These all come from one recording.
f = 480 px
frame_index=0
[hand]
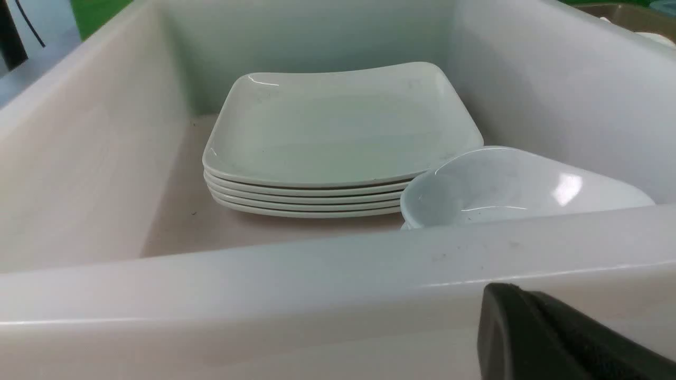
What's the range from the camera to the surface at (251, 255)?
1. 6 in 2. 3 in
1
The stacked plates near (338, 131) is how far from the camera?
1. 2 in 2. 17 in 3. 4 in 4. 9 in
2
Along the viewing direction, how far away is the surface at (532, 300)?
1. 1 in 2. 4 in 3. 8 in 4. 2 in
2
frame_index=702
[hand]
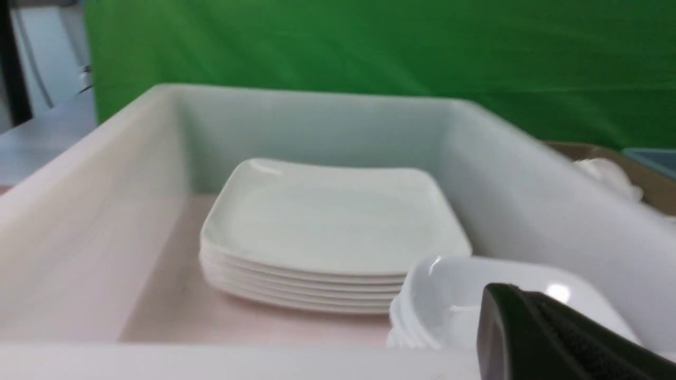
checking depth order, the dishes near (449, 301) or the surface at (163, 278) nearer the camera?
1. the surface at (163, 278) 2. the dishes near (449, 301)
2
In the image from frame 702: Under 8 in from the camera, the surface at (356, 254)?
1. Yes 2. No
2
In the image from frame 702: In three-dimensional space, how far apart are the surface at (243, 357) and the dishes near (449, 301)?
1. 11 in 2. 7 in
2
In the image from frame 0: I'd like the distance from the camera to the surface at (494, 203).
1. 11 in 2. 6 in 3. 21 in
1
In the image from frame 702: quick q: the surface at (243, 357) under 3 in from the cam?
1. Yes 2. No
2
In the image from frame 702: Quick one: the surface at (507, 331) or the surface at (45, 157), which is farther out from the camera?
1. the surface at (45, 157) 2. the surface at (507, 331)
1
